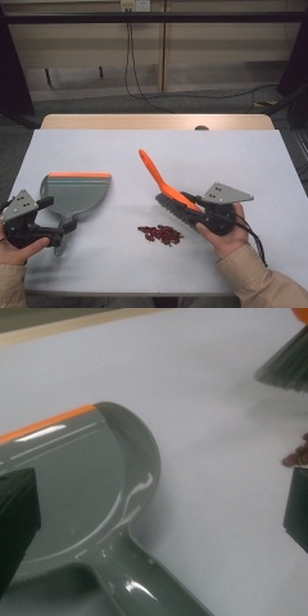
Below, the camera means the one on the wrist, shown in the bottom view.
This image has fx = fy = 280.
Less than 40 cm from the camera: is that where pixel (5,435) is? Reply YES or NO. YES.
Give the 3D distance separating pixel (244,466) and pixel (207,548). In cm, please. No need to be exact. ~9 cm.
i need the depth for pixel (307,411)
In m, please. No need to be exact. ~0.30 m.
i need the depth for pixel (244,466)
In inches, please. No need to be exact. ~9 in.
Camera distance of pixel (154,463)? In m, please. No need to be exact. ~0.22 m.
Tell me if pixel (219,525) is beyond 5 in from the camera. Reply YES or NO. YES.
